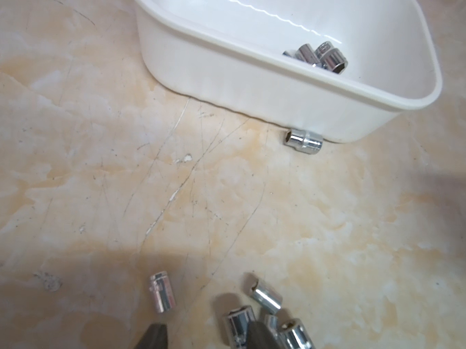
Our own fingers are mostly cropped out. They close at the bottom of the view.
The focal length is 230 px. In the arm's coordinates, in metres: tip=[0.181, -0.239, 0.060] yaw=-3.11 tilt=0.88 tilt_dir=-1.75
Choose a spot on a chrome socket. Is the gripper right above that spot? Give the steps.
Chrome socket: pixel (304, 140)
Spot straight below the gripper: (184, 323)
Offset right in the image ≈ 0.097 m
Offset up in the image ≈ 0.132 m
Image right, in the arm's axes = (cos(yaw), sin(yaw)) = (cos(-3.11), sin(-3.11)) = (-1.000, -0.032)
Image up, in the arm's axes = (-sin(yaw), cos(yaw)) = (0.032, -1.000)
Move = offset right × image right + offset up × image up = 0.097 × (-1.000, -0.032) + 0.132 × (0.032, -1.000) = (-0.093, -0.135) m
New position = tip + move = (0.181, -0.239) + (-0.093, -0.135) = (0.088, -0.374) m
Length of the move = √((-0.093)² + (-0.135)²) = 0.164 m
Lined up (within 0.02 m)? 0.164 ≥ 0.02, so no
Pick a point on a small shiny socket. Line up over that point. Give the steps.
Small shiny socket: pixel (159, 280)
Spot straight below the gripper: (184, 323)
Offset right in the image ≈ -0.017 m
Offset up in the image ≈ 0.023 m
Image right, in the arm's axes = (cos(yaw), sin(yaw)) = (cos(-3.11), sin(-3.11)) = (-1.000, -0.032)
Image up, in the arm's axes = (-sin(yaw), cos(yaw)) = (0.032, -1.000)
Move = offset right × image right + offset up × image up = -0.017 × (-1.000, -0.032) + 0.023 × (0.032, -1.000) = (0.018, -0.022) m
New position = tip + move = (0.181, -0.239) + (0.018, -0.022) = (0.199, -0.261) m
Length of the move = √(0.018² + (-0.022)²) = 0.028 m
Lined up to begin with (within 0.02 m)? 0.028 ≥ 0.02, so no
